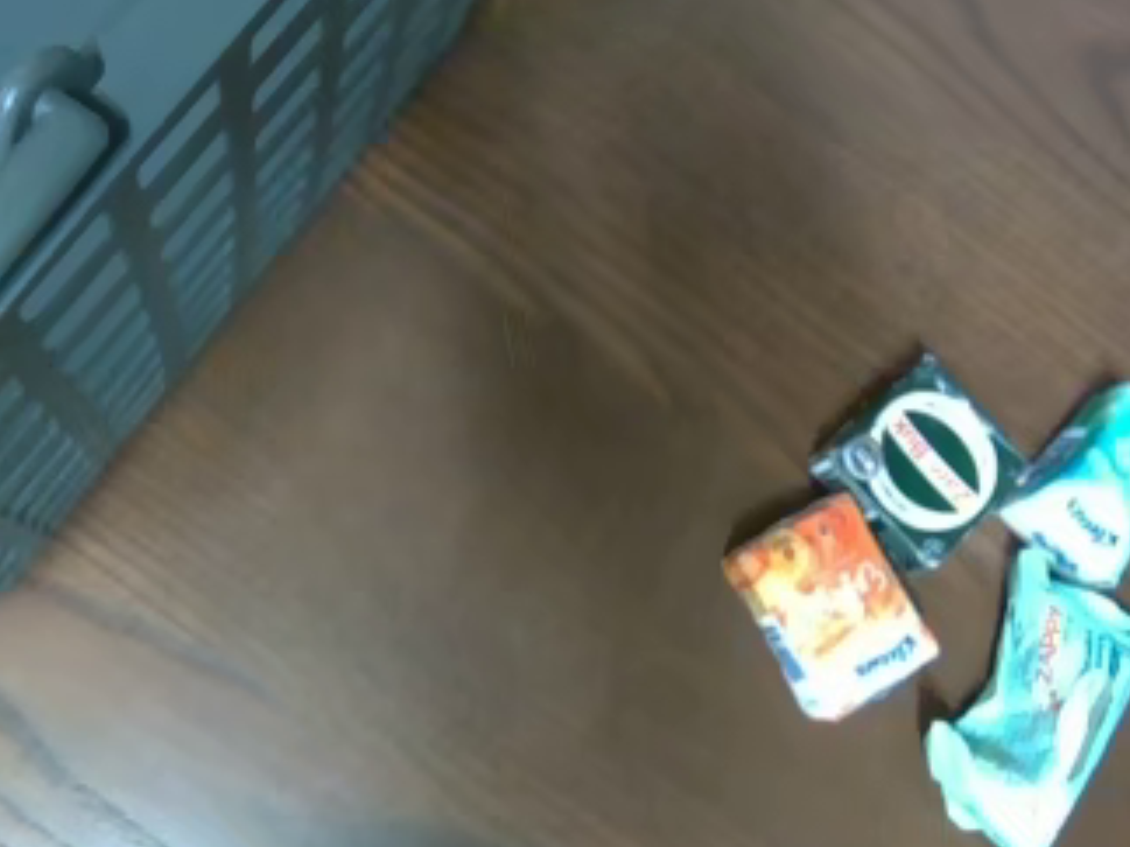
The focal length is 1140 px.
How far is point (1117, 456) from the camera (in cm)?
45.3
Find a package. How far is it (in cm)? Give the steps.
Location: (816, 582)
Endpoints: (780, 523), (881, 695)
Size in the image = sqrt((881 - 780)**2 + (695 - 523)**2) = 199 px
Actual size ~ 7.6 cm
Distance = focal length * actual size / size in the image = 1140 * 7.6 / 199 = 43.5 cm
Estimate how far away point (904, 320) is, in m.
0.483
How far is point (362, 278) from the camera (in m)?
0.449
